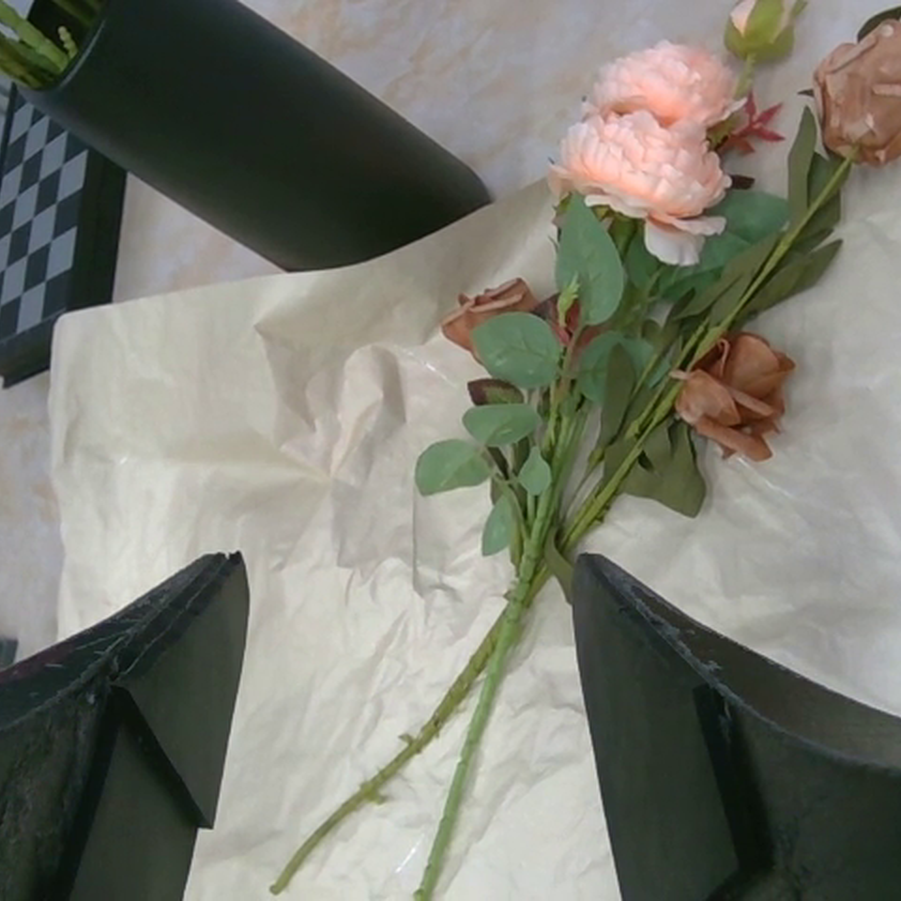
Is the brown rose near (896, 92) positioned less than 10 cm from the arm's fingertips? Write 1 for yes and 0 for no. 0
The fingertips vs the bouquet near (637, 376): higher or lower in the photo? lower
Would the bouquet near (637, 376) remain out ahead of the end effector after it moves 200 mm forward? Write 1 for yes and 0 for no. 0
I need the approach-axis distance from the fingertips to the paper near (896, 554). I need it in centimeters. 7.3 cm
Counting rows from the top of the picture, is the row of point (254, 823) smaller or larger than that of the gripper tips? larger
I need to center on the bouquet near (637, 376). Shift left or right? right
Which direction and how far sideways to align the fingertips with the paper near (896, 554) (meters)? right by 0.167 m
